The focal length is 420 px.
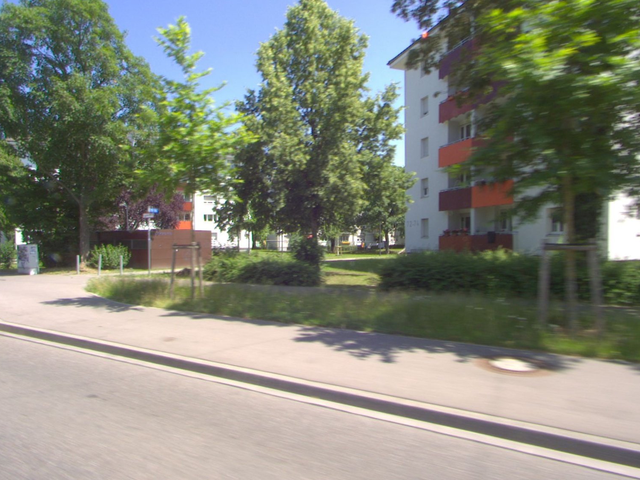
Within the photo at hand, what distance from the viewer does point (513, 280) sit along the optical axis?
996cm

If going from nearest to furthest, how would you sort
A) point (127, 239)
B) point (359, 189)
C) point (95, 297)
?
point (95, 297) < point (359, 189) < point (127, 239)

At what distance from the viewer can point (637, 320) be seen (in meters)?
6.11

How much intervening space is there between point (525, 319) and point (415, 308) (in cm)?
164

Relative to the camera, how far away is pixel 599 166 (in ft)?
19.4

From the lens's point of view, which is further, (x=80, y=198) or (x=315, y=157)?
(x=80, y=198)

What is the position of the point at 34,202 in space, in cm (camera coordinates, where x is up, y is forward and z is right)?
(184, 2073, -1439)

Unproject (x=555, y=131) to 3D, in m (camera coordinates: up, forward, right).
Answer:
(1.51, 6.17, 3.41)

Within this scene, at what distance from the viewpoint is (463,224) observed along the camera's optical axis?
87.4 ft

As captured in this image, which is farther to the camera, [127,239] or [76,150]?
[127,239]

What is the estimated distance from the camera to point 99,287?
39.6ft

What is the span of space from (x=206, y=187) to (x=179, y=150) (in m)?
1.69

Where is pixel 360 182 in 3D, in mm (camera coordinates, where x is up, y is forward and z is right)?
(2087, 15810, 1492)

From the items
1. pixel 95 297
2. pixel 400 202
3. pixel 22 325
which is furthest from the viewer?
pixel 400 202

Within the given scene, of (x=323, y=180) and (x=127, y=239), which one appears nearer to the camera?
(x=323, y=180)

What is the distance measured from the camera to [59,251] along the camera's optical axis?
70.1ft

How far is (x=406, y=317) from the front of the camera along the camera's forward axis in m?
6.75

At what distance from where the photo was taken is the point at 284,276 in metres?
13.0

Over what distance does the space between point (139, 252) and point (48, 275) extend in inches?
232

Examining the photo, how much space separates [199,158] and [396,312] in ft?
17.7

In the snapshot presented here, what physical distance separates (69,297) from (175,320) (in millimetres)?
5205

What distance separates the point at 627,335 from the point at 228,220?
1526 centimetres

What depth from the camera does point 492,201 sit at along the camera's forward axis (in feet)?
73.5
